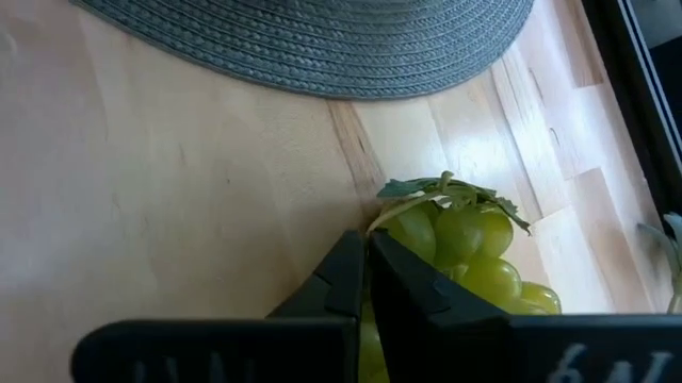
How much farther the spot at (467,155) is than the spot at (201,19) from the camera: 4.8 cm.
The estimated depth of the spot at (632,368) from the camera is 3.6 cm.
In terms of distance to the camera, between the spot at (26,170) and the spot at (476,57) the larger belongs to the spot at (476,57).
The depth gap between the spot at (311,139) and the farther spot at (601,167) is 9.1 cm.
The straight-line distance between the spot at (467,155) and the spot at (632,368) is 14.8 cm.
